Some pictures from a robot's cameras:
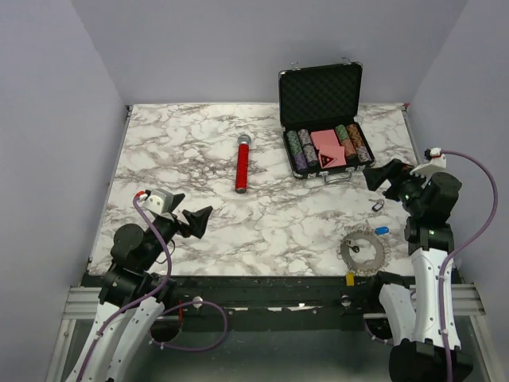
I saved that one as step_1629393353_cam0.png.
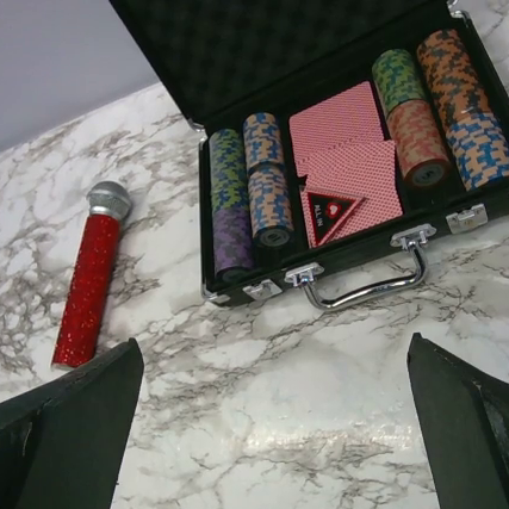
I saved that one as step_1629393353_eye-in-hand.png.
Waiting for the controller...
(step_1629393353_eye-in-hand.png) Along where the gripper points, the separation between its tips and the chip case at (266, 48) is forty-one centimetres.
